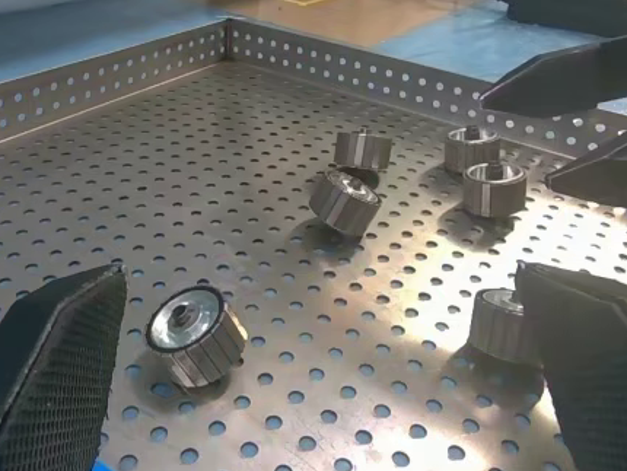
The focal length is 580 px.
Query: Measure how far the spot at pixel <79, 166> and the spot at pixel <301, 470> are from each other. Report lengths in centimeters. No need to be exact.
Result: 26 centimeters
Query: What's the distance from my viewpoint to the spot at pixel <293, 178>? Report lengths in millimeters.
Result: 372 millimeters
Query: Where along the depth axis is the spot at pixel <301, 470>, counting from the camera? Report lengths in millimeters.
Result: 194 millimeters
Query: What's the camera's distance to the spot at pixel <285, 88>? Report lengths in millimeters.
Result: 511 millimeters
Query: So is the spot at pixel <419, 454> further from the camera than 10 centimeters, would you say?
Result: yes
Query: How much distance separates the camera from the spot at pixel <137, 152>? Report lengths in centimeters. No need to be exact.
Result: 39 centimeters
